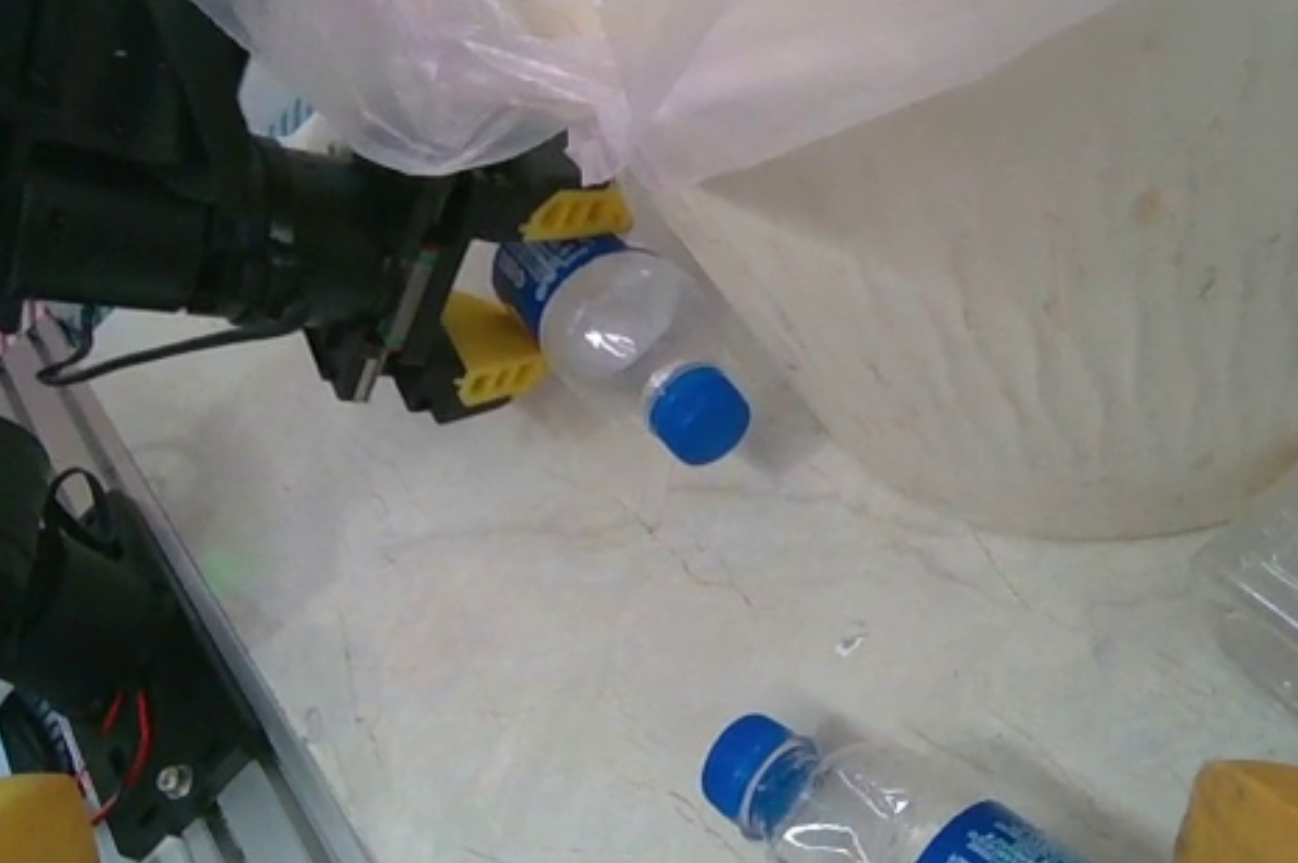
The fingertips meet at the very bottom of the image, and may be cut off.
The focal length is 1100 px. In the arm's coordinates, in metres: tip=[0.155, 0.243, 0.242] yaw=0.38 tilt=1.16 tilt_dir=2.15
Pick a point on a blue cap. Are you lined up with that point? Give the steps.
Blue cap: pixel (700, 416)
Going straight down, the gripper lands: below the image
Gap right in the image ≈ -0.056 m
Gap up in the image ≈ 0.190 m
Image right, in the arm's axes = (cos(yaw), sin(yaw)) = (cos(0.38), sin(0.38)) = (0.929, 0.371)
Image up, in the arm's axes = (-sin(yaw), cos(yaw)) = (-0.371, 0.929)
Move = gap right * image right + gap up * image up = -0.056 * (0.929, 0.371) + 0.190 * (-0.371, 0.929) = (-0.123, 0.156) m
New position = tip + move = (0.155, 0.243) + (-0.123, 0.156) = (0.032, 0.399) m
Distance to move = sqrt((-0.123)^2 + 0.156^2) = 0.199 m
Lined up (within 0.02 m)? 0.199 >= 0.02, so no
